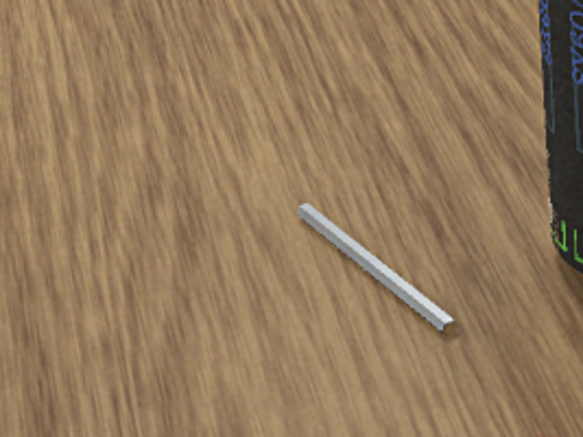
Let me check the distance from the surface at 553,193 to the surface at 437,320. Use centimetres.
Around 5.0 centimetres
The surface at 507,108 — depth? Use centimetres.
Around 70.9 centimetres
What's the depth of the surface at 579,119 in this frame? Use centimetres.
Around 58.1 centimetres
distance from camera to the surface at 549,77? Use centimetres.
Around 58.9 centimetres
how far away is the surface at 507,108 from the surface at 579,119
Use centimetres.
Around 12.8 centimetres
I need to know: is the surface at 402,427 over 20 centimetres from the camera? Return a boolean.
True
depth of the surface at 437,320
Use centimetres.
Around 60.1 centimetres
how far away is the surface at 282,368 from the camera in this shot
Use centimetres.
Around 59.7 centimetres
